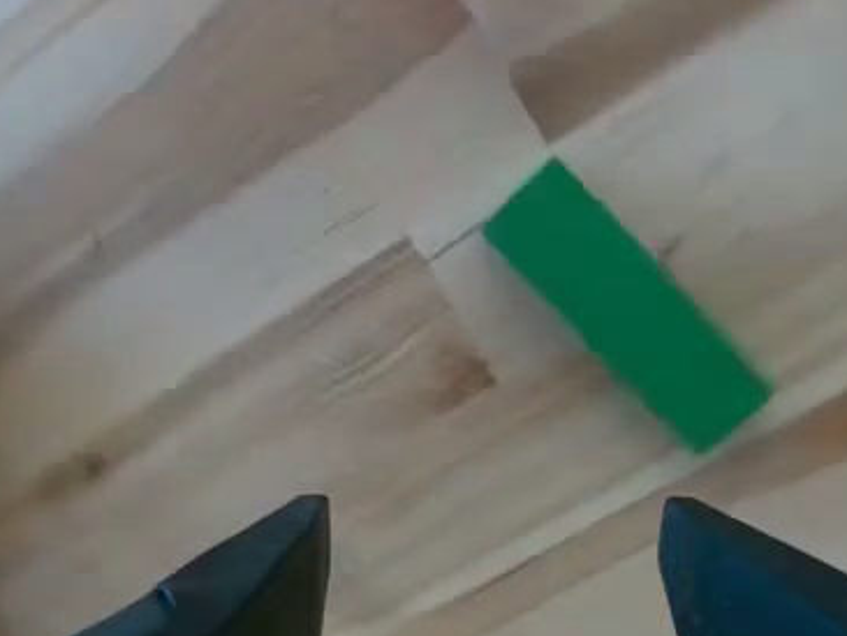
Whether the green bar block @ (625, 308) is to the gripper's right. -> yes
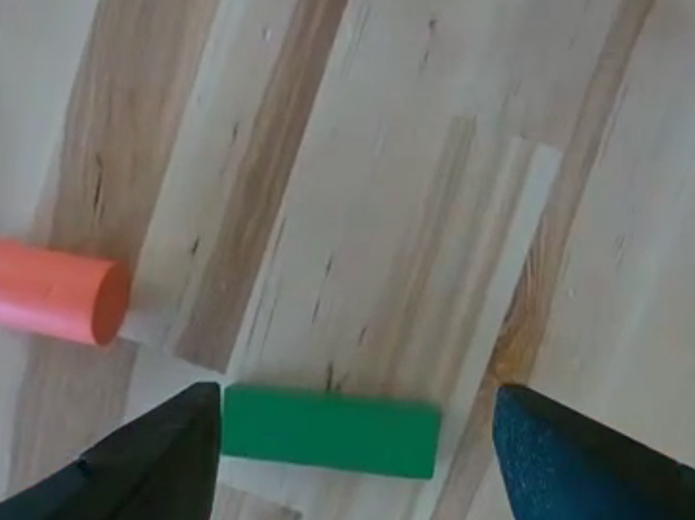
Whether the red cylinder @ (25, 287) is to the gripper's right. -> no
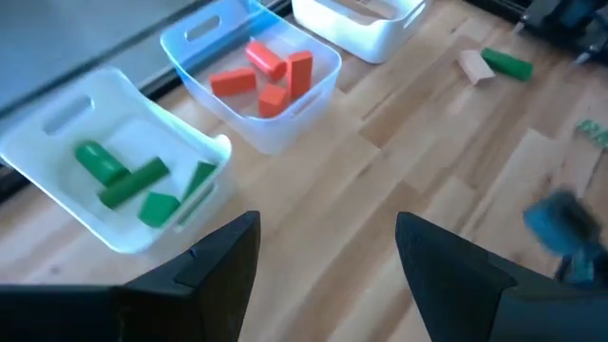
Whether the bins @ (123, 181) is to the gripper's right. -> no
